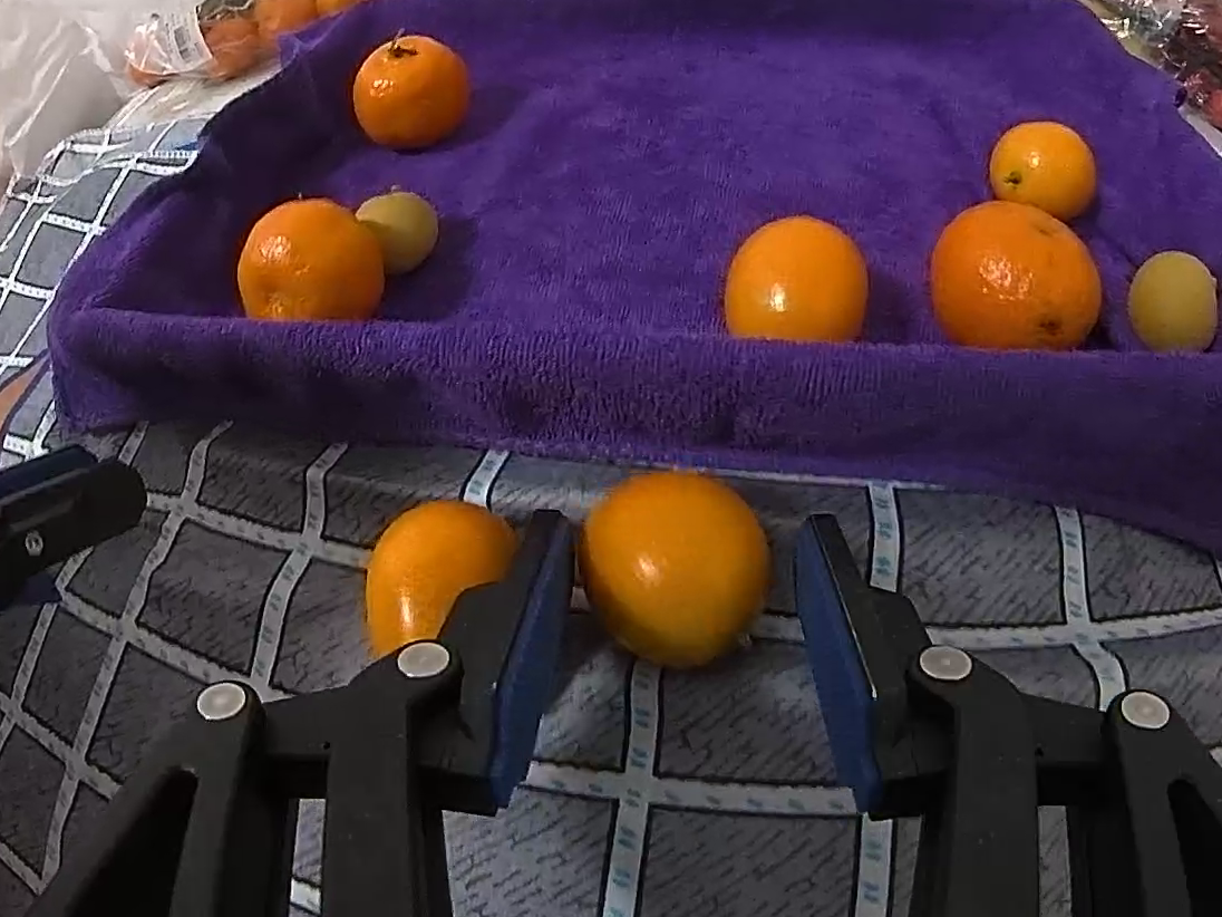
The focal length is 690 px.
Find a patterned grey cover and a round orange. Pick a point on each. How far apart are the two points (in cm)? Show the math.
Patterned grey cover: pixel (678, 879), depth ≈ 9.3 cm
Round orange: pixel (671, 552), depth ≈ 10.7 cm
Offset across the image ≈ 5.8 cm
Depth offset = 10.7 - 9.3 = 1.4 cm
Distance = sqrt(offset across the image^2 + depth offset^2) = sqrt(5.8^2 + 1.4^2) = 6.0 cm
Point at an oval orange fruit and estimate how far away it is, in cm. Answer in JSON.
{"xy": [443, 547], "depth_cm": 11.0}
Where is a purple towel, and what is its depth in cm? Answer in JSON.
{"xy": [653, 114], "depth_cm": 23.4}
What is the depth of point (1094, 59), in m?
0.213
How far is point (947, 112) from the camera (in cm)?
22.5
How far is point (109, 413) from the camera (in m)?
0.156
